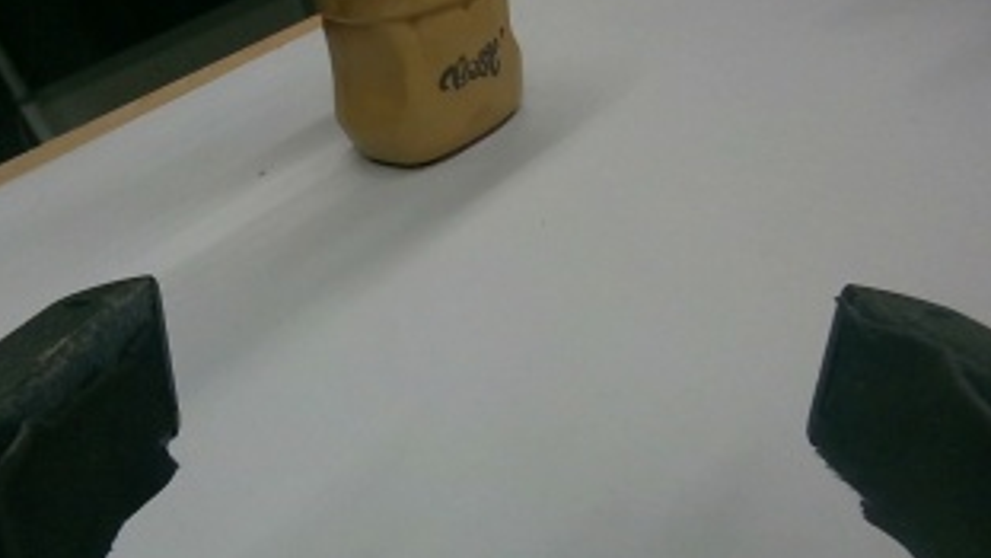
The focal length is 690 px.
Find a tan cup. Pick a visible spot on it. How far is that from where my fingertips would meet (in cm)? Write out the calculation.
Where the fingertips would meet: at (504, 350), depth ≈ 11.2 cm
Tan cup: at (425, 58), depth ≈ 26.5 cm
Forward = object depth - fingertip depth = 26.5 - 11.2 = 15.3 cm
Right of the fingertips ≈ -1.7 cm
Down from the fingertips ≈ -10.9 cm
Straight-line distance = √(forward² + right² + down²) = √(15.3² + (-1.7)² + (-10.9)²) = 18.9 cm
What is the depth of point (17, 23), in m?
1.44
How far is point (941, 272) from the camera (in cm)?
19.2
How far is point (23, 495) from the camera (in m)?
0.07
